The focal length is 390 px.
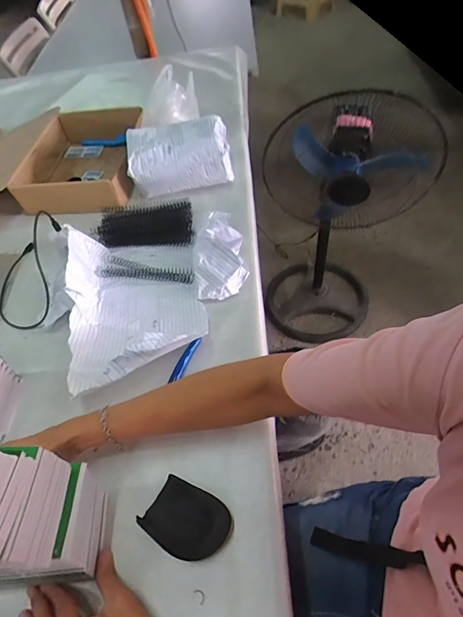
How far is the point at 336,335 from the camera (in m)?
1.34

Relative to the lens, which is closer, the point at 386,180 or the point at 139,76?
the point at 386,180

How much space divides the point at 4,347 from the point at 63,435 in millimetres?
251

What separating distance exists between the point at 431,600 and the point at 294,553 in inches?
8.62

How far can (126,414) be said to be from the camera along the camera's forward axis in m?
0.41

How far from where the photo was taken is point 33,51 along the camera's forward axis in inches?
59.18

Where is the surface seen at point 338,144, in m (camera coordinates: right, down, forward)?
(0.235, -0.362, 0.853)

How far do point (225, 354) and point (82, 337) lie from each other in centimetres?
20.4

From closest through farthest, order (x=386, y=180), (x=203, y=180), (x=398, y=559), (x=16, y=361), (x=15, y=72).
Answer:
(x=398, y=559), (x=16, y=361), (x=203, y=180), (x=386, y=180), (x=15, y=72)

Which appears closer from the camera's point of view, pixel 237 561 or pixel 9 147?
pixel 237 561

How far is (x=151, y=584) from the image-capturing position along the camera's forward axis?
0.39 m

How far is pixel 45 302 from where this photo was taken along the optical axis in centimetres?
60.5

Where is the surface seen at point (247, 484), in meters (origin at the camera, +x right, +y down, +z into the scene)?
(0.018, 0.198, 0.434)

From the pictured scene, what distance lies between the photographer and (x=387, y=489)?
0.55 metres

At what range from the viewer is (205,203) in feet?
2.41

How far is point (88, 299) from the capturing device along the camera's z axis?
0.60m

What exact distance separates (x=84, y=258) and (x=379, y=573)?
58.8 centimetres

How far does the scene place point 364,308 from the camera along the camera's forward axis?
137.6 cm

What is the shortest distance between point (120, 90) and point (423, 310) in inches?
47.69

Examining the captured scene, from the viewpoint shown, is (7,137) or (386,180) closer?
(386,180)

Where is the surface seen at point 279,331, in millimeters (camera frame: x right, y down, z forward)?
(176, 85, 1428)

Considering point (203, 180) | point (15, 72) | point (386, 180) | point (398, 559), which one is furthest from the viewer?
point (15, 72)

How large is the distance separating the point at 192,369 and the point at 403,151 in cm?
63.6
